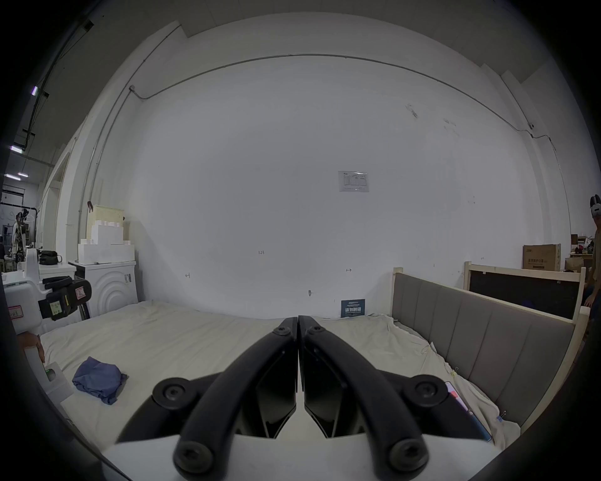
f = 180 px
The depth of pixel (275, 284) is 122 centimetres.
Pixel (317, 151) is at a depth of 124 centimetres.
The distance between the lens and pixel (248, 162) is 126 centimetres.
